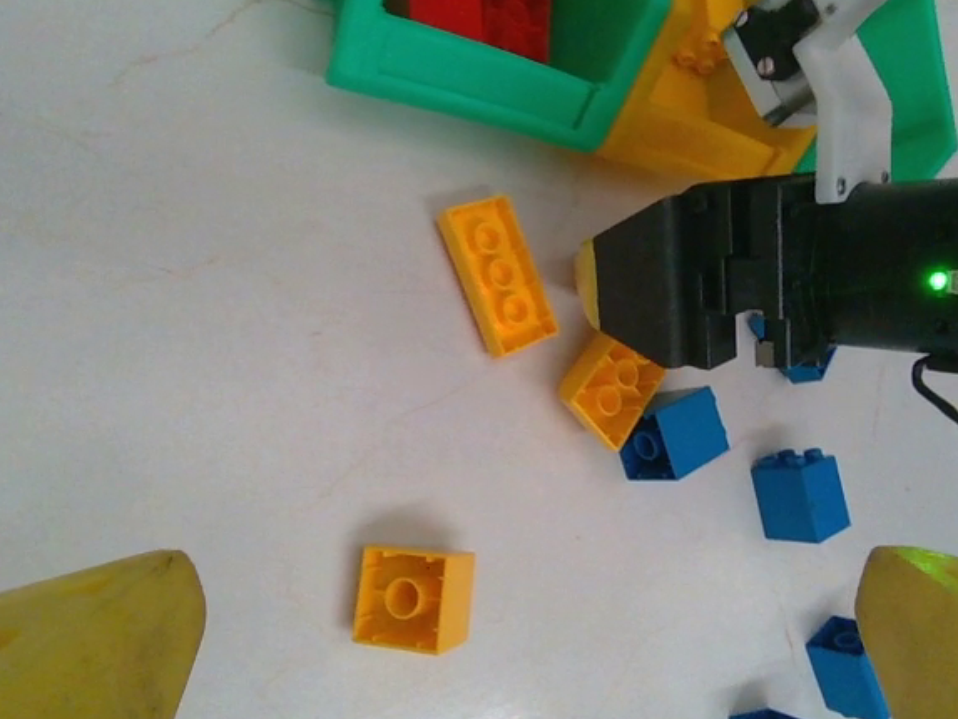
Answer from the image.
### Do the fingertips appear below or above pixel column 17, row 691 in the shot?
above

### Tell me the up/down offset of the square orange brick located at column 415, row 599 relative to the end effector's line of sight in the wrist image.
down: 0.105 m

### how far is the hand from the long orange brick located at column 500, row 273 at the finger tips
about 0.196 m

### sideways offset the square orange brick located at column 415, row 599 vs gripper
left: 0.037 m

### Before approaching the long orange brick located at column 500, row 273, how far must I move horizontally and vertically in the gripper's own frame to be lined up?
left: 0.010 m, down: 0.024 m

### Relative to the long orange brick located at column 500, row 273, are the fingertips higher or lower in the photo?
lower

